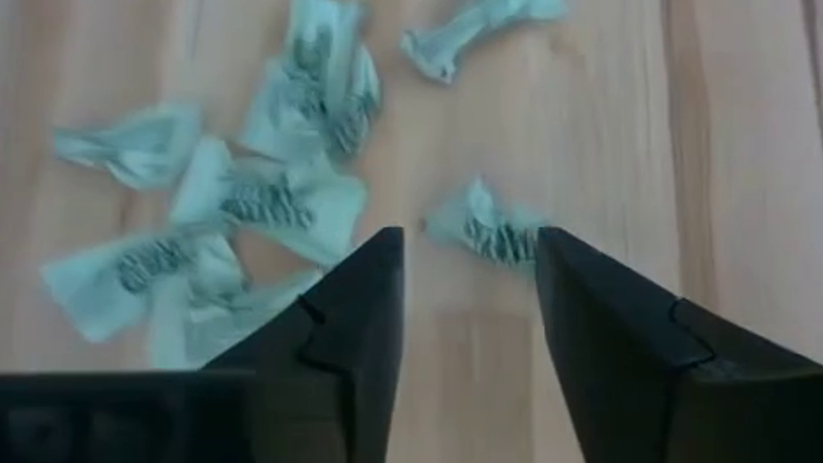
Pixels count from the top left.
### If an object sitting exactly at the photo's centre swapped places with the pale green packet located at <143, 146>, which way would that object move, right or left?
left

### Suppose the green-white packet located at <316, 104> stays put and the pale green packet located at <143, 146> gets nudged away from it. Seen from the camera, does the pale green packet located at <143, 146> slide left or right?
left

